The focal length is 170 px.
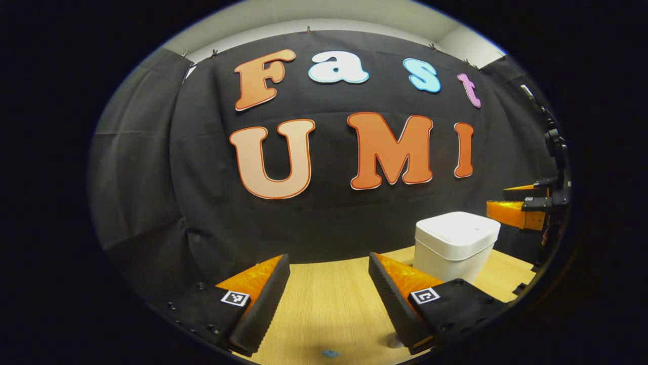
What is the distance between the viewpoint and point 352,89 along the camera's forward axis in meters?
0.501

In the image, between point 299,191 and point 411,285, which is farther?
point 299,191

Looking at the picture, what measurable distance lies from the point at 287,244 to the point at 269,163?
36.9 centimetres

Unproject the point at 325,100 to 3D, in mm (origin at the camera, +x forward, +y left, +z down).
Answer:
(512, -2, -350)

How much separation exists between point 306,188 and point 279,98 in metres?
0.401

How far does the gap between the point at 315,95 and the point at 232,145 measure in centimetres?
38.8

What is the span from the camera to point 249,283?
87mm

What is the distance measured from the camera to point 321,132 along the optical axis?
53.7 cm

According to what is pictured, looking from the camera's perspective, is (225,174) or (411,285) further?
(225,174)

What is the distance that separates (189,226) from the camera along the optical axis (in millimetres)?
463

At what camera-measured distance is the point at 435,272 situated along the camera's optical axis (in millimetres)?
268

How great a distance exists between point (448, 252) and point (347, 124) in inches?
20.85

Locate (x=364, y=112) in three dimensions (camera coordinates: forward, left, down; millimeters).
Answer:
(521, -145, -304)

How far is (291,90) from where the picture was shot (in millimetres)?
502

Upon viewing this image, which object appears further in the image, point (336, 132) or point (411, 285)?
point (336, 132)

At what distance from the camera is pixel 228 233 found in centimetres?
57.3

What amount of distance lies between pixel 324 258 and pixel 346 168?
1.406 ft

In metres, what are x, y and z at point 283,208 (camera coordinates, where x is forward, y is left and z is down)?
(0.587, 0.153, 0.095)

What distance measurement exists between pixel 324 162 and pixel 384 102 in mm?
357

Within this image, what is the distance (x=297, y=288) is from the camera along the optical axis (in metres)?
0.469

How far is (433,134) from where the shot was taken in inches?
21.09
